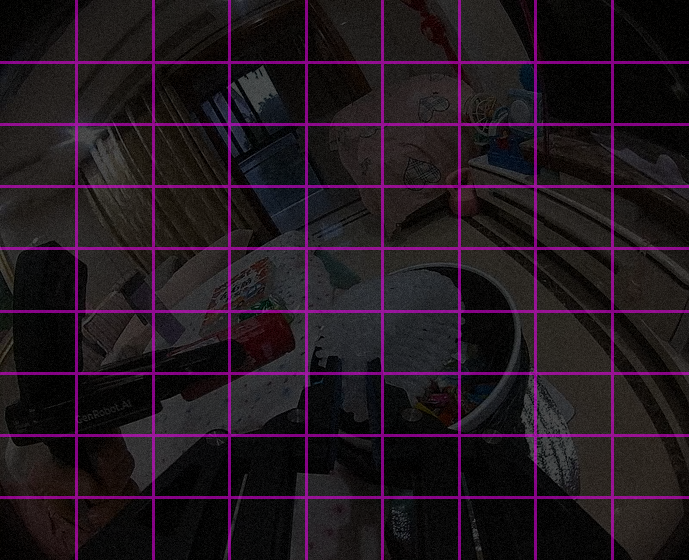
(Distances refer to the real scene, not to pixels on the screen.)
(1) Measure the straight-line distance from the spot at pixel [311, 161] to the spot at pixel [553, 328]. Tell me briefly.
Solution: approx 3.5 m
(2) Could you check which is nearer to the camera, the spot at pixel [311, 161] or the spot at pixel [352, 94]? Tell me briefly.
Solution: the spot at pixel [352, 94]
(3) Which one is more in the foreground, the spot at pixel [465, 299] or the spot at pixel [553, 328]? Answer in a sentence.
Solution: The spot at pixel [465, 299] is in front.
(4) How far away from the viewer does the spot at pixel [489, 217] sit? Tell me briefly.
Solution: Looks like 1.2 m.
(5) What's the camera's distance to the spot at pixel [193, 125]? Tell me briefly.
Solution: 1.7 m from the camera.
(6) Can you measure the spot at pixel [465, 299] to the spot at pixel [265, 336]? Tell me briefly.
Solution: Somewhere around 0.2 m.
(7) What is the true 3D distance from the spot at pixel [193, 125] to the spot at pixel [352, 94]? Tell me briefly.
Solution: Straight line: 2.1 m.
